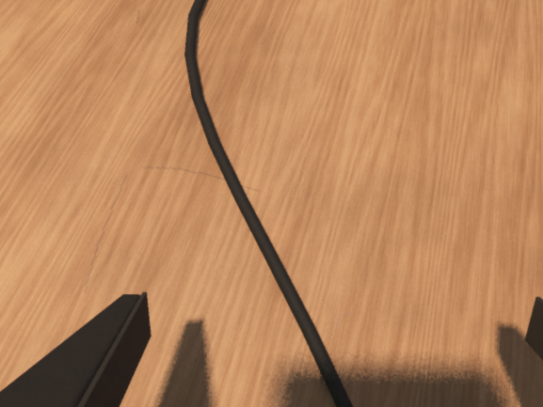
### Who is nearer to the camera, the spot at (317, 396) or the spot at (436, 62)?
the spot at (317, 396)

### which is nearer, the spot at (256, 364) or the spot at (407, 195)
the spot at (256, 364)

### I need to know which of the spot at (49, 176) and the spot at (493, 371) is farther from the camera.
the spot at (49, 176)

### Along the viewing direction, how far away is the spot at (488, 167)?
15.8cm

